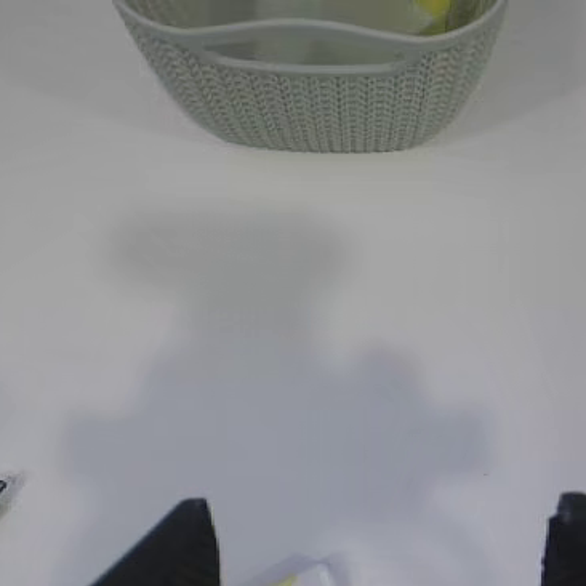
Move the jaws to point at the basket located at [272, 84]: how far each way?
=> 3.4 cm to the left and 4.3 cm up, then it's aligned.
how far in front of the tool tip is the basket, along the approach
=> 20.8 cm more.
